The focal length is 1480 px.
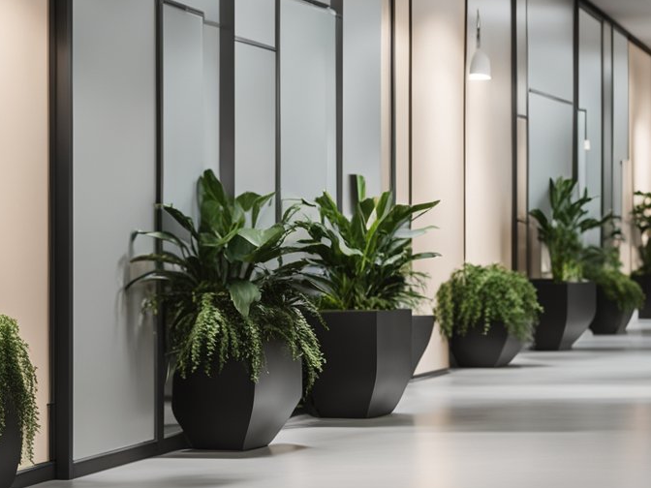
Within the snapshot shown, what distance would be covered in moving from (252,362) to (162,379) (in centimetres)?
50

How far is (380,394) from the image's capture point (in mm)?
8213

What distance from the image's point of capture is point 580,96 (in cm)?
1694

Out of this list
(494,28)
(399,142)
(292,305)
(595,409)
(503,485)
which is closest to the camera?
(503,485)

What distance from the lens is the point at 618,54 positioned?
19.3 m

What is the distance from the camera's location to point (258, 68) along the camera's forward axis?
26.3 feet

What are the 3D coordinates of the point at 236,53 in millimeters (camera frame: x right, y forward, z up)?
(-469, 7802, 1007)

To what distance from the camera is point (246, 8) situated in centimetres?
793

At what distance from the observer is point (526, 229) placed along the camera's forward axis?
14211mm

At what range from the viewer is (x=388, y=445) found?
282 inches

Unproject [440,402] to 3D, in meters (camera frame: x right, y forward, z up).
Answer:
(0.71, 9.19, -0.98)

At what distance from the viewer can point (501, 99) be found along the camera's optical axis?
13382 millimetres

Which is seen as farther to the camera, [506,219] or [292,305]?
[506,219]

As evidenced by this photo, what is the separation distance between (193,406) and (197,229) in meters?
0.83

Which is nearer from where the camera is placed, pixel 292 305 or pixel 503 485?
pixel 503 485

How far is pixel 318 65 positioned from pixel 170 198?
2043mm

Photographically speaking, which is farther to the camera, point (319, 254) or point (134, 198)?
point (319, 254)

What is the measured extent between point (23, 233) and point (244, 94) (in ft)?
7.27

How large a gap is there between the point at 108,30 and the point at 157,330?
140cm

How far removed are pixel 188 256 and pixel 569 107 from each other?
988 centimetres

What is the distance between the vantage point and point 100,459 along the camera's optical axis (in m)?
6.35

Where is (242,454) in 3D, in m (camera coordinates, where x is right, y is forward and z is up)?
(-0.38, 6.86, -0.97)

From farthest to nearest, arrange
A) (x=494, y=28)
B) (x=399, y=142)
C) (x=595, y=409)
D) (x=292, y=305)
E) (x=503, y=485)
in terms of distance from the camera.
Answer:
(x=494, y=28)
(x=399, y=142)
(x=595, y=409)
(x=292, y=305)
(x=503, y=485)
